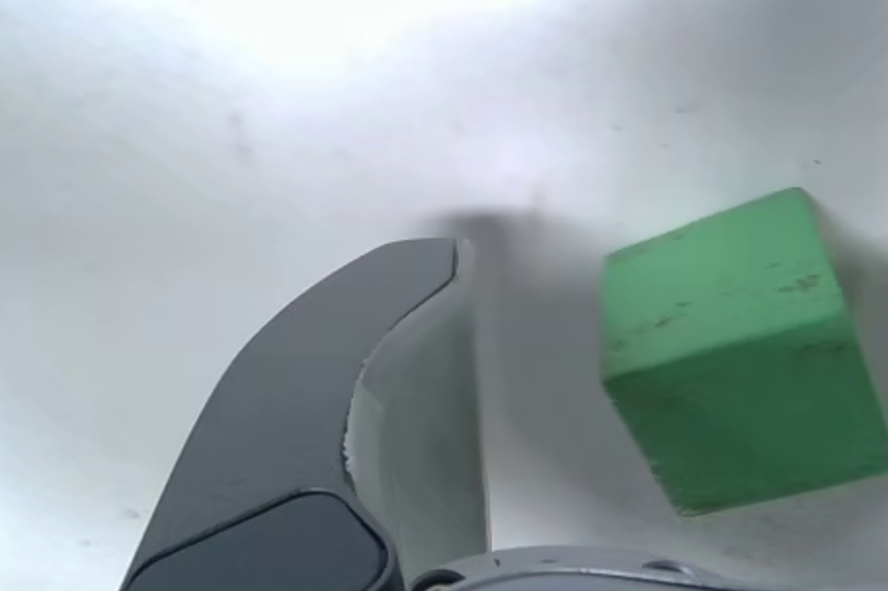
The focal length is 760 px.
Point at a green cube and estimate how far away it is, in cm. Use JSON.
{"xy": [732, 361], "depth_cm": 11.9}
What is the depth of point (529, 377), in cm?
18.2
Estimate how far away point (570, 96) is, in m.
0.139
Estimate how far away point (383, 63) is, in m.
0.142
